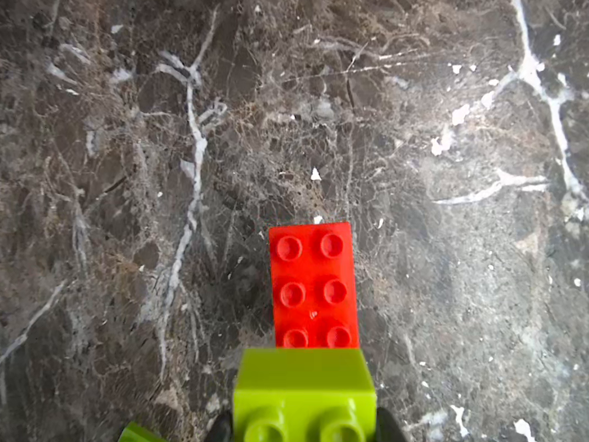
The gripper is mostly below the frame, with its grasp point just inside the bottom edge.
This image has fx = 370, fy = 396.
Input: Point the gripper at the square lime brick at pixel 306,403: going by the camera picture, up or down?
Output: up
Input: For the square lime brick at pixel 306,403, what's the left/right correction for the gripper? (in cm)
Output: 0.2 to the right
